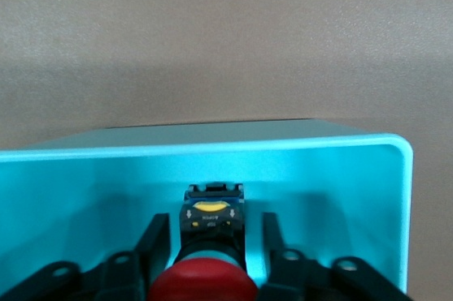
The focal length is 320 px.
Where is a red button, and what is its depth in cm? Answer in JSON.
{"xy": [205, 288], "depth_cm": 9.5}
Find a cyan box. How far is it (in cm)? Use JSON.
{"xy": [95, 181], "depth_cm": 17.1}
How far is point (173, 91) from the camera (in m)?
0.167
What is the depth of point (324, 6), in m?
0.162
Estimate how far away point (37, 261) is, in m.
0.127
